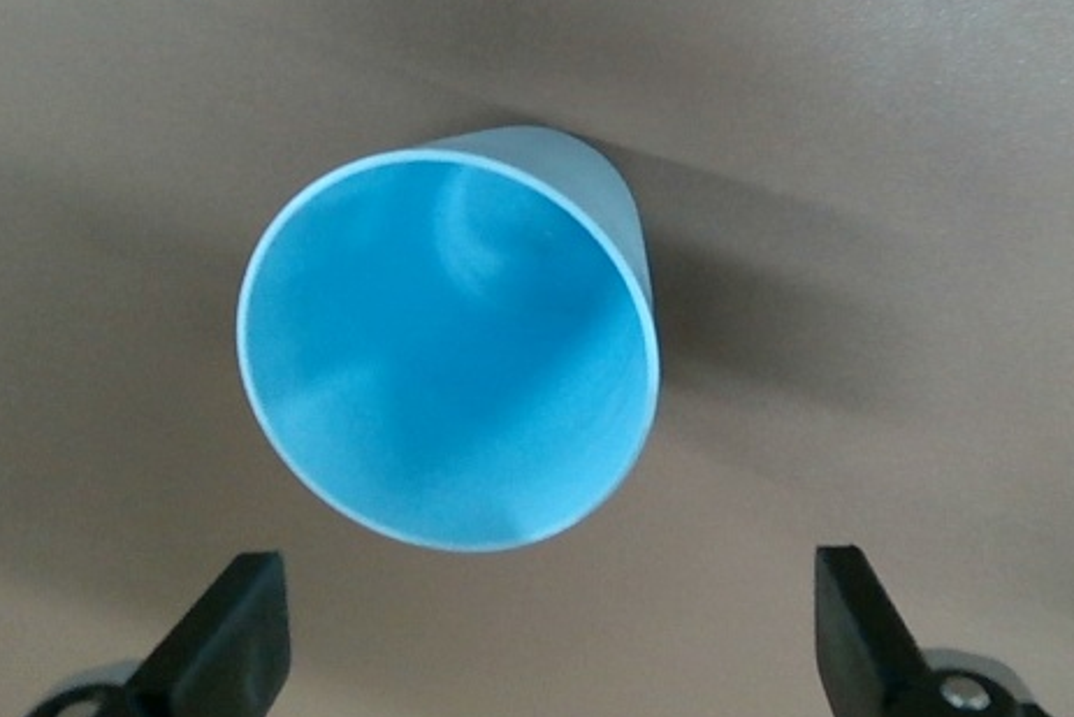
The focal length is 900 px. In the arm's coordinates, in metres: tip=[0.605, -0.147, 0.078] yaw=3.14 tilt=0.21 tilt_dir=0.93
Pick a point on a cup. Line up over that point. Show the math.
Cup: at (451, 351)
Going straight down, the gripper lands at: (609, 368)
Offset right in the picture ≈ -0.036 m
Offset up in the picture ≈ 0.014 m
Picture right, in the arm's axes = (cos(yaw), sin(yaw)) = (cos(3.14), sin(3.14)) = (-1.000, 0.002)
Picture up, in the arm's axes = (-sin(yaw), cos(yaw)) = (-0.002, -1.000)
Move = offset right × picture right + offset up × picture up = -0.036 × (-1.000, 0.002) + 0.014 × (-0.002, -1.000) = (0.036, -0.014) m
Target = tip + move = (0.605, -0.147) + (0.036, -0.014) = (0.641, -0.161) m
Length of the move = √(0.036² + (-0.014)²) = 0.039 m
Lined up before the move (within 0.02 m)? 0.039 ≥ 0.02, so no
